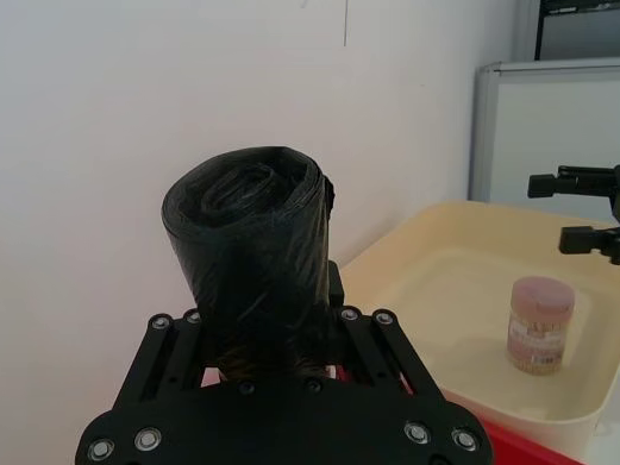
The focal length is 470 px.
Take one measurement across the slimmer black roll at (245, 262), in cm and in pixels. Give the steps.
Actual size ≈ 4.1 cm
Endpoints: (183, 269), (326, 255)
Apparent size = √((326 − 183)² + (269 − 255)²) = 144 px
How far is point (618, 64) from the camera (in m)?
0.704
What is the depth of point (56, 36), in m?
0.255
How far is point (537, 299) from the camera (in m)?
0.414
